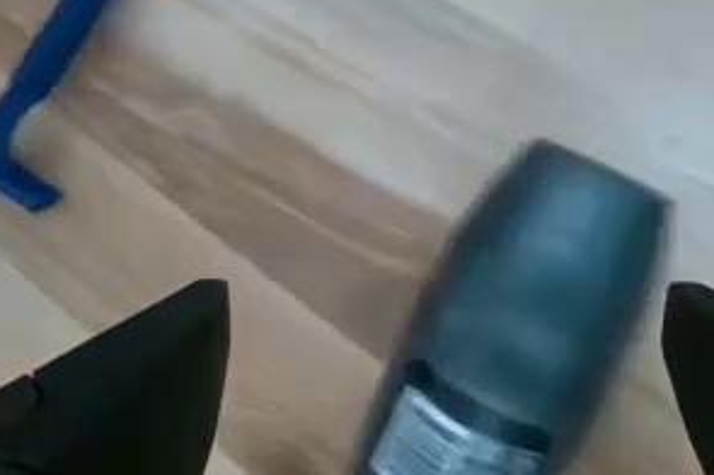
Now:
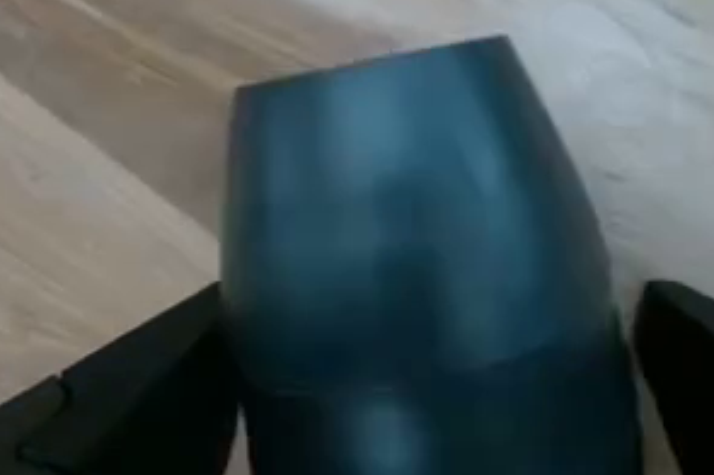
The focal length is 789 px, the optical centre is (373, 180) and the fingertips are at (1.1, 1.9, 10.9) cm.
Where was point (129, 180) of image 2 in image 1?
[309, 314]
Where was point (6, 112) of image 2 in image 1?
[232, 268]
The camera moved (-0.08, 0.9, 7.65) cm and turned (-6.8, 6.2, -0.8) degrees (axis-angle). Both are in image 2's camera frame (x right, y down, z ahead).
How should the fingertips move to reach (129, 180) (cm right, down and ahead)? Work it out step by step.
Match in image 1: (309, 314)
Lens distortion: small
Corrected for the turn = (309, 314) rotated by (6.8, -6.2, 0.8) degrees = (222, 219)
Disparity in x = 222 - 129 = 93 px
Pixels from centre = 222 - 373 = -151 px
Depth = (focal length · move right - pixels from centre · move ahead) / disparity = (789 · (-0.08) - (-151) · 7.65) / 93 = (-63.12 - (-1155.15)) / 93 = 1092.03 / 93 = 11.7 cm
Right of the camera = (x - centre x) · depth / focal length = (129 - 373) · 11.7 / 789 = -3.6 cm
Down from the camera = (y - centre y) · depth / focal length = (180 - 180) · 11.7 / 789 = 0.0 cm
Offset = (right, down, depth) - fingertips = (-3.6, 0.0, 11.7) - (1.1, 1.9, 10.9) = (-4.7, -1.9, 0.8) cm
Would the fingertips close on that exact spot? maybe
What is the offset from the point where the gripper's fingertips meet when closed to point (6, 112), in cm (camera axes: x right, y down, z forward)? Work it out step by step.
Match in image 1: (232, 268)
Lens distortion: small
Corrected for the turn = (232, 268) rotated by (6.8, -6.2, 0.8) degrees = (142, 172)
Disparity in x = 142 - 6 = 136 px
Pixels from centre = 142 - 373 = -231 px
Depth = (focal length · move right - pixels from centre · move ahead) / disparity = (789 · (-0.08) - (-231) · 7.65) / 136 = (-63.12 - (-1767.15)) / 136 = 1704.03 / 136 = 12.5 cm
Right of the camera = (x - centre x) · depth / focal length = (6 - 373) · 12.5 / 789 = -5.8 cm
Down from the camera = (y - centre y) · depth / focal length = (112 - 180) · 12.5 / 789 = -1.1 cm
Offset = (right, down, depth) - fingertips = (-5.8, -1.1, 12.5) - (1.1, 1.9, 10.9) = (-6.9, -3.0, 1.6) cm
Would the fingertips close on that exact spot? no
